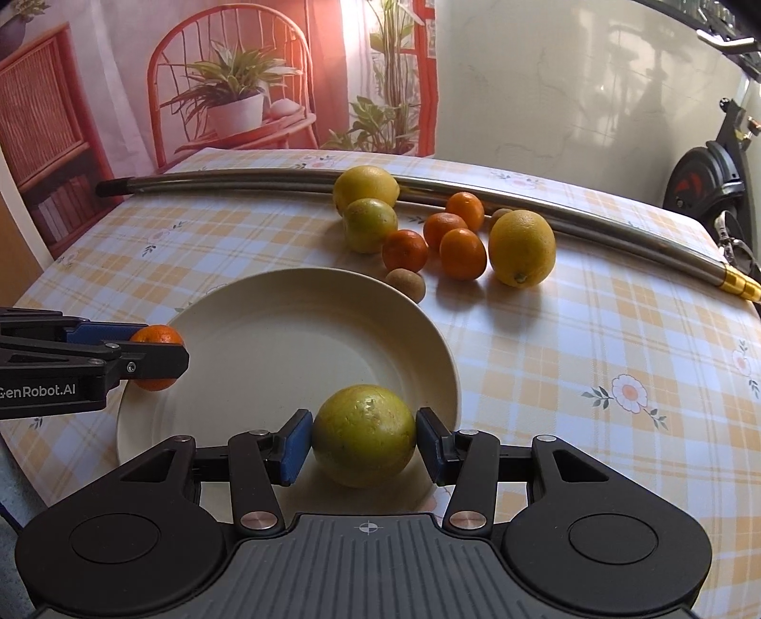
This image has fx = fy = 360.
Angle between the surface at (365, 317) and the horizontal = 41 deg
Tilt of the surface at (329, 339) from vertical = 85 deg
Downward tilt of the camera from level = 45 deg
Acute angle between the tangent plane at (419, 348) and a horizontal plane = 49 deg
